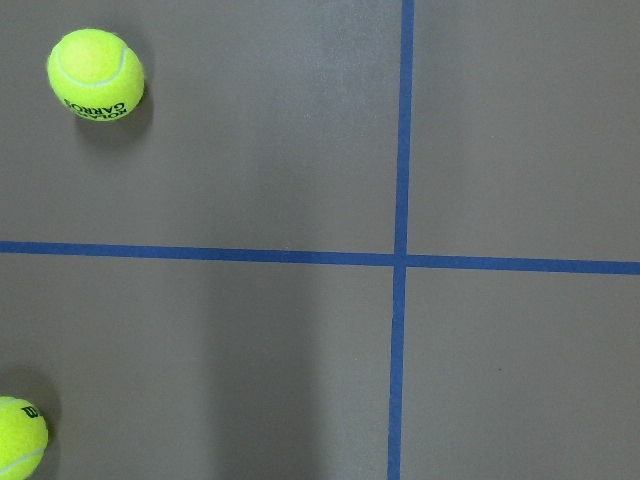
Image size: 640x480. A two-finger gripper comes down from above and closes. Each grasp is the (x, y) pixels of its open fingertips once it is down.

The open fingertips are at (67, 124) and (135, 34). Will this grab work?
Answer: Yes

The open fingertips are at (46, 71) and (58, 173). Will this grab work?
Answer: No

